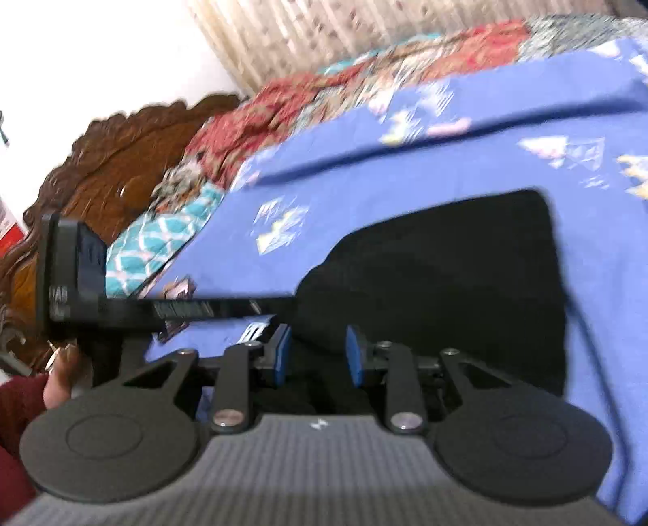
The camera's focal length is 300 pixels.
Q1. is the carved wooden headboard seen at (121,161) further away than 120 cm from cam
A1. Nope.

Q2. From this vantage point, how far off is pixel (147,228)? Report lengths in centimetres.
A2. 67.1 cm.

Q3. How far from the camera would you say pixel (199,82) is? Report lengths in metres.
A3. 1.145 m.

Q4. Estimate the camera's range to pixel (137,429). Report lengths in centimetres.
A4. 4.6 cm.

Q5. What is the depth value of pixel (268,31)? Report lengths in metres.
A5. 0.928 m.

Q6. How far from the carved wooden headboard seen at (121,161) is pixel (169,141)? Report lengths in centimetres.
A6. 20.1 cm.

